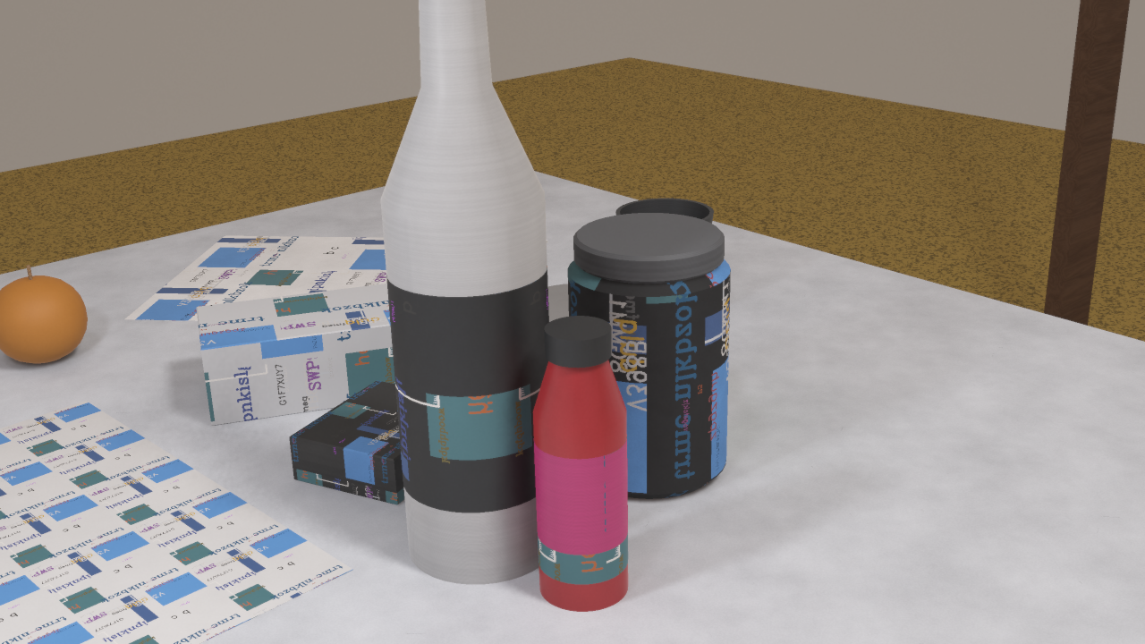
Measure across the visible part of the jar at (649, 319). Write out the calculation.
Real size ≈ 15.6 cm
Opposite edges: (649, 213), (649, 498)
Size in pixels = 498 - 213 = 285 px
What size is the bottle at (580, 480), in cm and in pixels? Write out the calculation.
Real size ≈ 14.0 cm
Opposite edges: (578, 316), (582, 611)
Size in pixels = √((582 - 578)² + (611 - 316)²) = 295 px
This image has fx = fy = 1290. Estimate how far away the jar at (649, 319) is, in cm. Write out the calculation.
Distance = focal length · real size / size in pixels = 1290 · 15.6 / 285 = 70.6 cm
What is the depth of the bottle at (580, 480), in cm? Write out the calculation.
Distance = focal length · real size / size in pixels = 1290 · 14.0 / 295 = 61.2 cm
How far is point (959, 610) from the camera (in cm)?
60.2
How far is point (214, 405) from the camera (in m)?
0.80
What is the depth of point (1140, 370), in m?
0.85
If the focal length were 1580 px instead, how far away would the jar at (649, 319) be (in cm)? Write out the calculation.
Distance = focal length · real size / size in pixels = 1580 · 15.6 / 285 = 86.5 cm
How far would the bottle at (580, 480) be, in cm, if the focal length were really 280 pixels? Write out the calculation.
Distance = focal length · real size / size in pixels = 280 · 14.0 / 295 = 13.3 cm
